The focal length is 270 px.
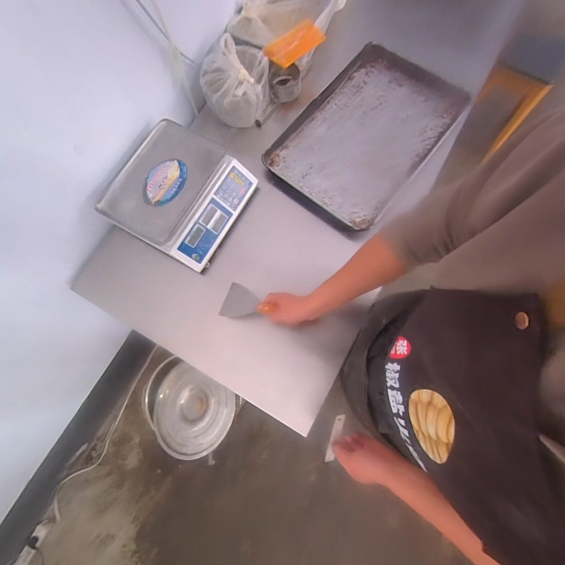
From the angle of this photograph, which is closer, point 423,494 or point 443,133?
point 423,494

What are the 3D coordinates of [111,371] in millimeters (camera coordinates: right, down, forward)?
(-876, 454, 1365)

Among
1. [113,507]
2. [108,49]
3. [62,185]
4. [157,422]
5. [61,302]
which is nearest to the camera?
[108,49]

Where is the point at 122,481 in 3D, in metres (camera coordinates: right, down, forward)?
(-0.832, 1.032, 1.386)

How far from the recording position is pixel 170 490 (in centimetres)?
137.9

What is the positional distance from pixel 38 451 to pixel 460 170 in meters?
2.88

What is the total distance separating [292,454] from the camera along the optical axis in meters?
1.40

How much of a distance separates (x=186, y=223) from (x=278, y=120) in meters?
0.51

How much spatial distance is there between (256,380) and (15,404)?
108.7cm

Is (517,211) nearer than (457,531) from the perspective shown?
Yes

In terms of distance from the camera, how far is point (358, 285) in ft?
1.77

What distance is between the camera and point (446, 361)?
32.0 centimetres

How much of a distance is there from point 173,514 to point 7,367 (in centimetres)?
105.2

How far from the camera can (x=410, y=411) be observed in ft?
1.20

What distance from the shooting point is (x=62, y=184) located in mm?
826

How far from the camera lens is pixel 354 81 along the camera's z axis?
933mm

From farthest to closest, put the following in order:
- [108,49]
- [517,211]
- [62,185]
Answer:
[62,185] > [108,49] > [517,211]

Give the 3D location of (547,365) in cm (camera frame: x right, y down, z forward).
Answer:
(19.6, 6.1, 19.8)

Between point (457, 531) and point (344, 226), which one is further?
point (344, 226)

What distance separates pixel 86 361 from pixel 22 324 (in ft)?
0.92

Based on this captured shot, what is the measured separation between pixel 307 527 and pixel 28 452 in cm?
132.3

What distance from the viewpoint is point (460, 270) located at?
29.0 cm

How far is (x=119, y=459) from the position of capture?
141.4 cm
